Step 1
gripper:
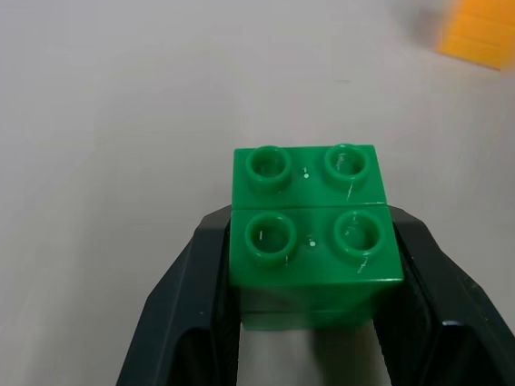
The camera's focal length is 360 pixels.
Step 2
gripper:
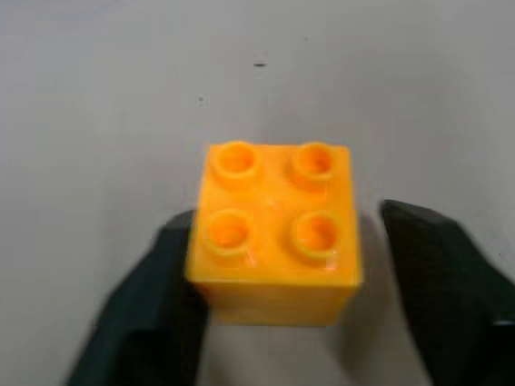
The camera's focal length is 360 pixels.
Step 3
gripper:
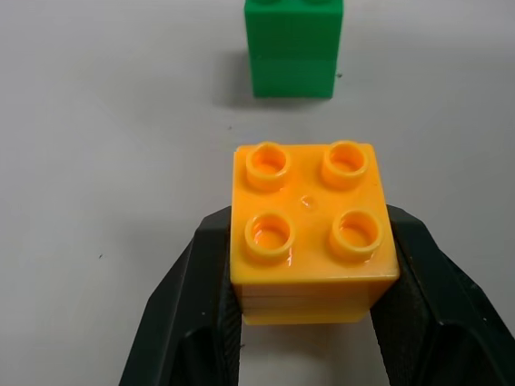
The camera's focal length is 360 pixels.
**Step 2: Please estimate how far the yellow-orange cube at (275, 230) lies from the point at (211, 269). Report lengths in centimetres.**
1.5 cm.

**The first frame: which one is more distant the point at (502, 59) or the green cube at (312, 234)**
The point at (502, 59).

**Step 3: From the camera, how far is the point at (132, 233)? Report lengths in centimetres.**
11.8 cm.

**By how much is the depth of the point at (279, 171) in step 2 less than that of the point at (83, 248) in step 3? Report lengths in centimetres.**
3.9 cm.

